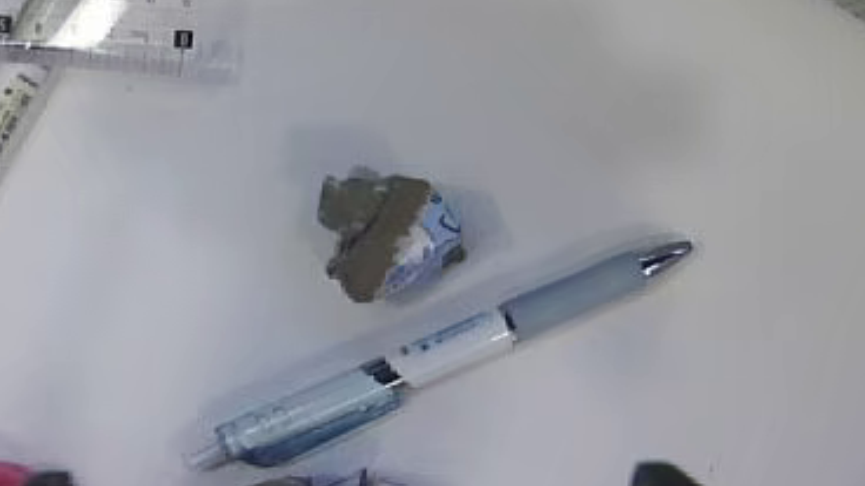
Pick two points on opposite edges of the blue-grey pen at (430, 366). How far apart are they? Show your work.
True span ≈ 14.4 cm
Endpoints: (193, 468), (682, 259)
Span in the image = √((682 - 193)² + (468 - 259)²) = 532 px
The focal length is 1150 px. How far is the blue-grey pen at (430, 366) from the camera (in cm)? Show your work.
Depth = focal length × true span / span in the image = 1150 × 14.4 / 532 = 31.1 cm
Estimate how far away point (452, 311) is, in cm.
32.0
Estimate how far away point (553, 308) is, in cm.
31.0
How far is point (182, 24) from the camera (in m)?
0.327
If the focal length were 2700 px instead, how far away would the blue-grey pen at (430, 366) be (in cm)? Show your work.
Depth = focal length × true span / span in the image = 2700 × 14.4 / 532 = 73.1 cm
